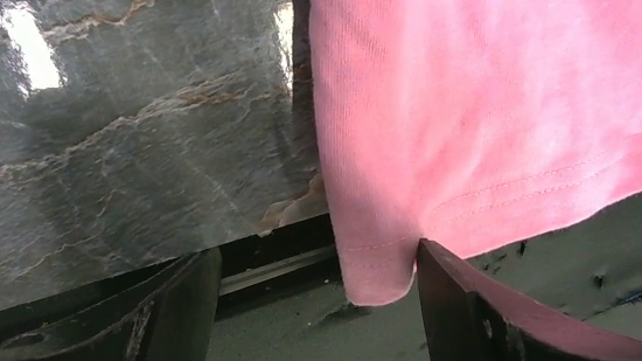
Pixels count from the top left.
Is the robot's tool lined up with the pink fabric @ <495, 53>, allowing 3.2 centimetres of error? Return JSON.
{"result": false}
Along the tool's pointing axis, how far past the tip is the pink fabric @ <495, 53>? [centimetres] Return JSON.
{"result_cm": 4.0}
